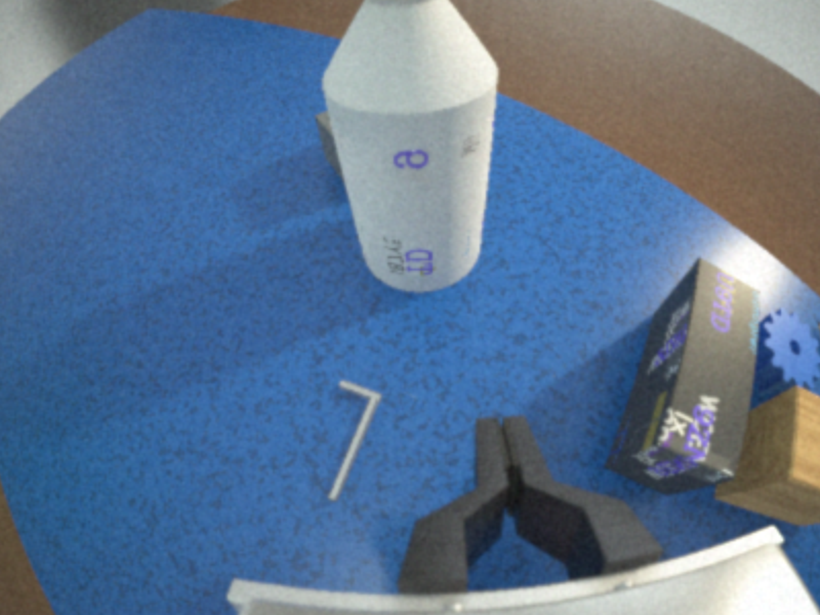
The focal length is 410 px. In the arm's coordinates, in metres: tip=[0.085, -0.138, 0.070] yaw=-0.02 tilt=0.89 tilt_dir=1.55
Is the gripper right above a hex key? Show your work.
Hex key: at (357, 437)
Spot straight below the gripper: (481, 467)
Gap right in the picture ≈ -0.055 m
Gap up in the picture ≈ 0.014 m
Picture right, in the arm's axes = (cos(yaw), sin(yaw)) = (cos(-0.02), sin(-0.02)) = (1.000, -0.020)
Picture up, in the arm's axes = (-sin(yaw), cos(yaw)) = (0.020, 1.000)
Move = gap right × picture right + gap up × picture up = -0.055 × (1.000, -0.020) + 0.014 × (0.020, 1.000) = (-0.055, 0.015) m
Target = tip + move = (0.085, -0.138) + (-0.055, 0.015) = (0.030, -0.123) m
Length of the move = √((-0.055)² + 0.015²) = 0.057 m
Lined up (within 0.02 m)? 0.057 ≥ 0.02, so no
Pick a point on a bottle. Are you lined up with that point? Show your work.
Bottle: at (413, 119)
Spot straight below the gripper: (481, 467)
Gap right in the picture ≈ -0.024 m
Gap up in the picture ≈ 0.093 m
Picture right, in the arm's axes = (cos(yaw), sin(yaw)) = (cos(-0.02), sin(-0.02)) = (1.000, -0.020)
Picture up, in the arm's axes = (-sin(yaw), cos(yaw)) = (0.020, 1.000)
Move = gap right × picture right + gap up × picture up = -0.024 × (1.000, -0.020) + 0.093 × (0.020, 1.000) = (-0.022, 0.093) m
Target = tip + move = (0.085, -0.138) + (-0.022, 0.093) = (0.063, -0.045) m
Length of the move = √((-0.022)² + 0.093²) = 0.096 m
Lined up (within 0.02 m)? 0.096 ≥ 0.02, so no
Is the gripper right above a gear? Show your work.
Gear: at (780, 359)
Spot straight below the gripper: (481, 467)
Gap right in the picture ≈ 0.168 m
Gap up in the picture ≈ 0.030 m
Picture right, in the arm's axes = (cos(yaw), sin(yaw)) = (cos(-0.02), sin(-0.02)) = (1.000, -0.020)
Picture up, in the arm's axes = (-sin(yaw), cos(yaw)) = (0.020, 1.000)
Move = gap right × picture right + gap up × picture up = 0.168 × (1.000, -0.020) + 0.030 × (0.020, 1.000) = (0.169, 0.027) m
Target = tip + move = (0.085, -0.138) + (0.169, 0.027) = (0.254, -0.111) m
Length of the move = √(0.169² + 0.027²) = 0.171 m
Lined up (within 0.02 m)? 0.171 ≥ 0.02, so no
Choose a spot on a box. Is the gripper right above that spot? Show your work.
Box: at (691, 386)
Spot straight below the gripper: (481, 467)
Gap right in the picture ≈ 0.077 m
Gap up in the picture ≈ 0.014 m
Picture right, in the arm's axes = (cos(yaw), sin(yaw)) = (cos(-0.02), sin(-0.02)) = (1.000, -0.020)
Picture up, in the arm's axes = (-sin(yaw), cos(yaw)) = (0.020, 1.000)
Move = gap right × picture right + gap up × picture up = 0.077 × (1.000, -0.020) + 0.014 × (0.020, 1.000) = (0.077, 0.012) m
Target = tip + move = (0.085, -0.138) + (0.077, 0.012) = (0.162, -0.126) m
Length of the move = √(0.077² + 0.012²) = 0.078 m
Lined up (within 0.02 m)? 0.078 ≥ 0.02, so no
